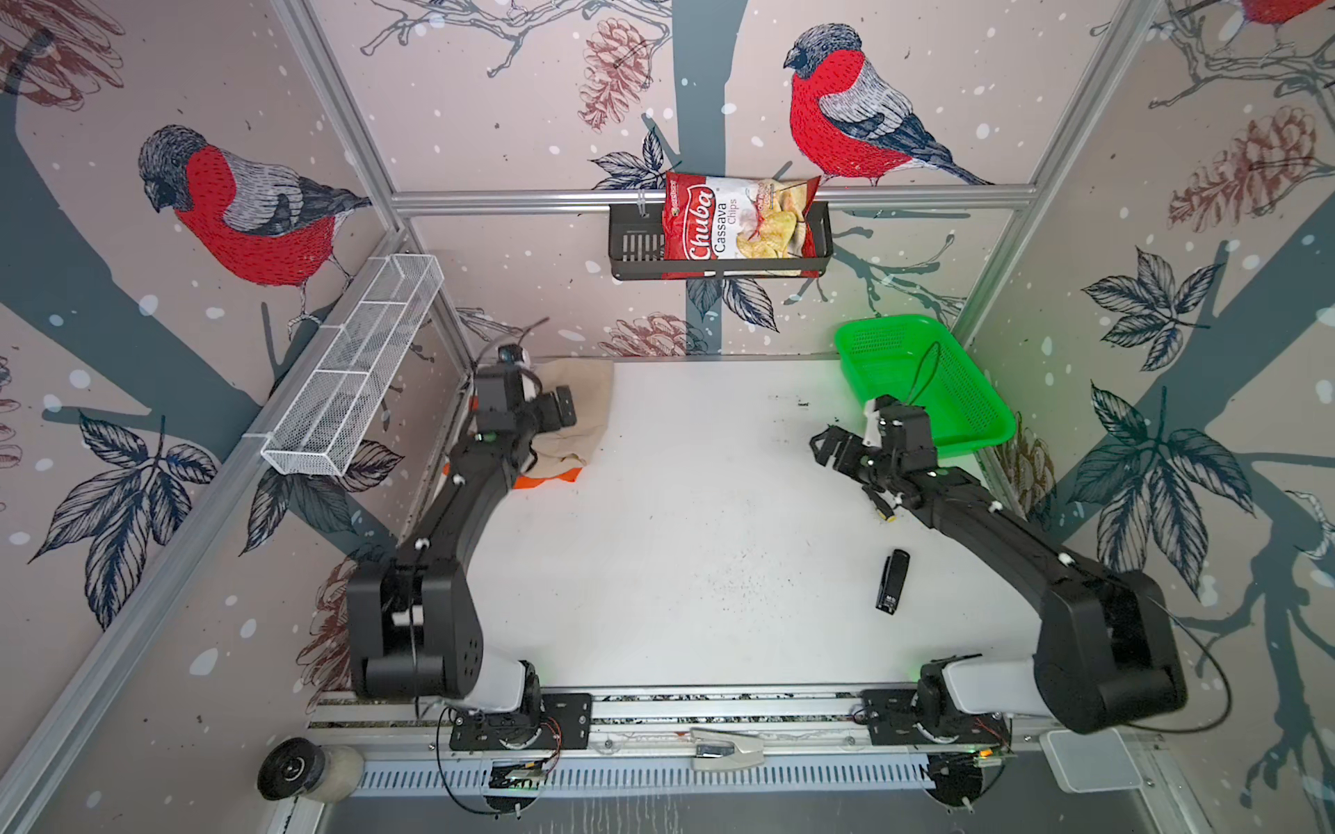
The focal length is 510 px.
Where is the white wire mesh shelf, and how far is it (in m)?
(320, 432), 0.708 m
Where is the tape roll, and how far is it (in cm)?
(290, 767), 61.9 cm
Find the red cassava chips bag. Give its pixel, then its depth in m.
(714, 226), 0.893 m
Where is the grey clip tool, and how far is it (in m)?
(715, 748), 0.708 m
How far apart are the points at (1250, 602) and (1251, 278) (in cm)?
38.9
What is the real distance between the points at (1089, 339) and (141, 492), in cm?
127.8
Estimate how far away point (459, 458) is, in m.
0.608
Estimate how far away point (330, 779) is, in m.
0.664
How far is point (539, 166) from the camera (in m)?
0.923
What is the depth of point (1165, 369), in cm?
70.1
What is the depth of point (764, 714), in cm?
76.0
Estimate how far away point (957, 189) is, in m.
0.936
